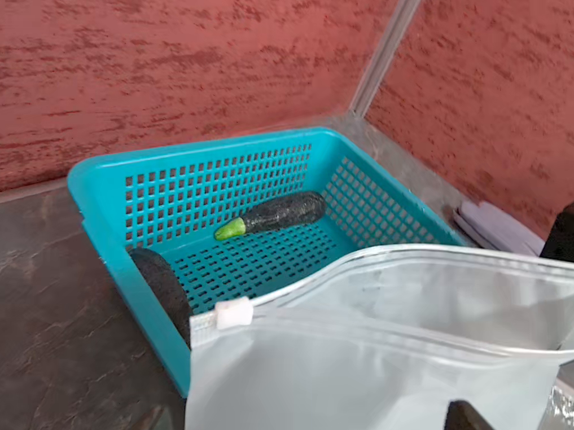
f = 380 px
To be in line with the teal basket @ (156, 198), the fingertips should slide 14.6 cm to the left.
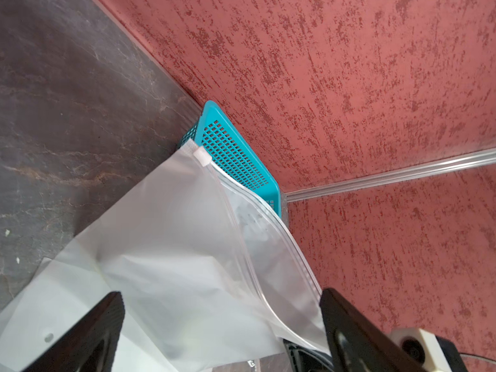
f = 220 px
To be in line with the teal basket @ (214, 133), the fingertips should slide 1.6 cm to the left.
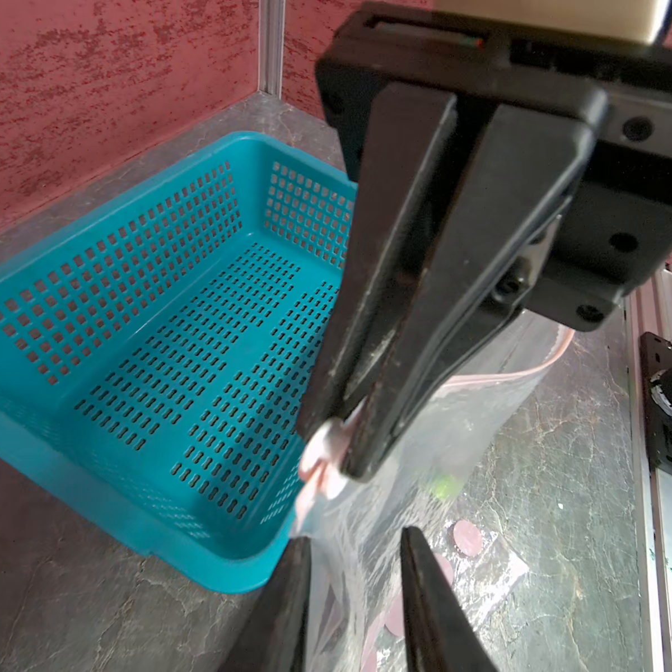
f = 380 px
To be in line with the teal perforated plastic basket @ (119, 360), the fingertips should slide 21.7 cm to the left.
